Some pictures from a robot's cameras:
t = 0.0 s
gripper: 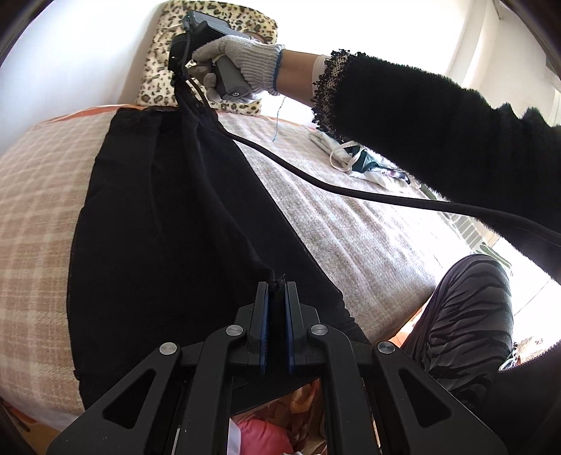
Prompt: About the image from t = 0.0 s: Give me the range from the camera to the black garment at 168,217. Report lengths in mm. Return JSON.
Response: {"estimate_mm": 179}

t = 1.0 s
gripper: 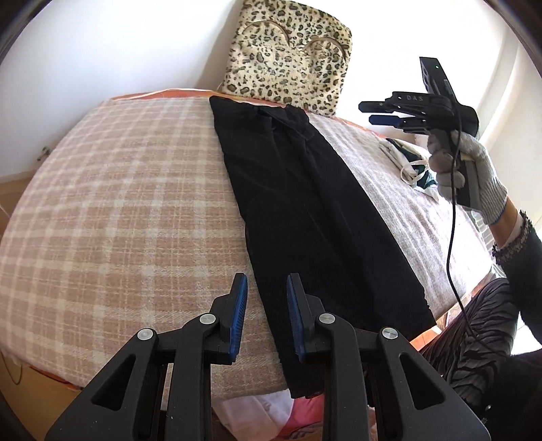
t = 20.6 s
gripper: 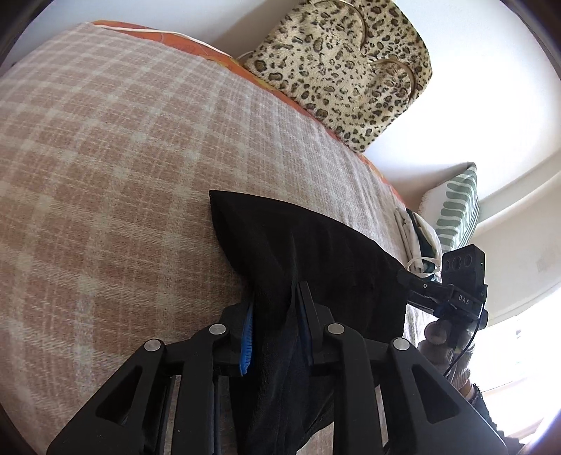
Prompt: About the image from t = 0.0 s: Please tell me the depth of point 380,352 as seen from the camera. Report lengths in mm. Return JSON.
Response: {"estimate_mm": 63}

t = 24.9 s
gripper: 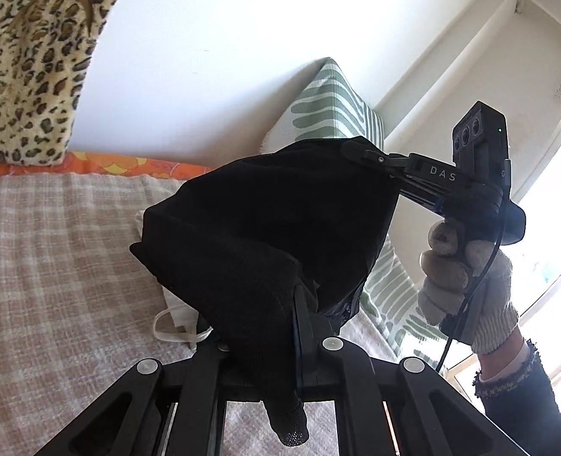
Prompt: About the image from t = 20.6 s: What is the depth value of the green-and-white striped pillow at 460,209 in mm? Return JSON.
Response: {"estimate_mm": 685}

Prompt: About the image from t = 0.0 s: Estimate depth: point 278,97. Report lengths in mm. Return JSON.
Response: {"estimate_mm": 658}

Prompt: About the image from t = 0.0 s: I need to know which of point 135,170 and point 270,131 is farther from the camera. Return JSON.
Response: {"estimate": "point 270,131"}

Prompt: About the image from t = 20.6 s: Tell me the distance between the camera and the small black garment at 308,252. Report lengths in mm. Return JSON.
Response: {"estimate_mm": 156}

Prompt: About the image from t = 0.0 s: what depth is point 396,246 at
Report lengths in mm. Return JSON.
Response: {"estimate_mm": 284}

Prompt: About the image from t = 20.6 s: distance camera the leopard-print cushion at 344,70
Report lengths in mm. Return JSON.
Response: {"estimate_mm": 340}

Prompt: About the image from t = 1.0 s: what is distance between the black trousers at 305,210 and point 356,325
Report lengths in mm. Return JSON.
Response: {"estimate_mm": 141}

